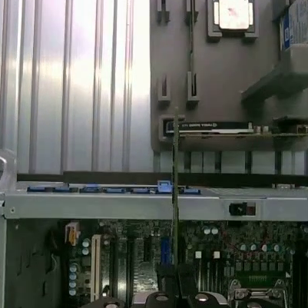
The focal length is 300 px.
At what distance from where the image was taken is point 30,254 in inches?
10.49

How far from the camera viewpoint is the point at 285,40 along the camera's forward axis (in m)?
0.371

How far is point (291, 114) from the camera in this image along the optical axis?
0.391 m

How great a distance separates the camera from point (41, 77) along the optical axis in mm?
391

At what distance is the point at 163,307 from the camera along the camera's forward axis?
0.100m

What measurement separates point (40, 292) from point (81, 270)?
2.85 inches

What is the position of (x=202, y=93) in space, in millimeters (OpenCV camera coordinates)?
(62, -77, 387)

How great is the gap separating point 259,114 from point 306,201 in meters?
0.190

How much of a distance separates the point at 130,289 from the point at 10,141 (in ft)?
0.777

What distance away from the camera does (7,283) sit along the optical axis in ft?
0.738

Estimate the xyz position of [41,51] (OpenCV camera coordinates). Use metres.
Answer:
(-0.144, -0.133, 0.394)

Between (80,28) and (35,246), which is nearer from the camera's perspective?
(35,246)

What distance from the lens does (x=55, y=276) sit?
13.18 inches

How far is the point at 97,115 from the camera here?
39.0 centimetres

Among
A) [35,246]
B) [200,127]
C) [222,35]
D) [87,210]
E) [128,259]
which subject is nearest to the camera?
[87,210]

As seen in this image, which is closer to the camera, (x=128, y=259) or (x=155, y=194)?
(x=155, y=194)

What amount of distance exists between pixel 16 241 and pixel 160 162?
0.656 ft
